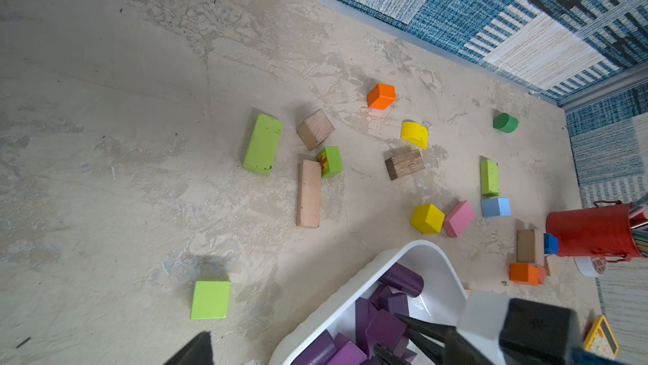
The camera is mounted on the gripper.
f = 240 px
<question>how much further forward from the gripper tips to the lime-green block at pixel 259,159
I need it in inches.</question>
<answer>In the pointing direction, the distance still to close between the jaws and the lime-green block at pixel 259,159 is 7.5 in.</answer>
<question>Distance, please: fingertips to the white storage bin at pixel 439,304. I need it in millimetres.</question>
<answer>Measured from the fingertips, the white storage bin at pixel 439,304 is 279 mm away.</answer>
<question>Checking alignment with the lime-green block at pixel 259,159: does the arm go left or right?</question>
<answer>To line up with the lime-green block at pixel 259,159, the gripper must shift left.</answer>
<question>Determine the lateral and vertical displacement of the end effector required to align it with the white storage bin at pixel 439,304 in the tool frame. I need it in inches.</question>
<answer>The sideways and vertical offset from the gripper's axis to the white storage bin at pixel 439,304 is 5.8 in right and 6.6 in down.</answer>
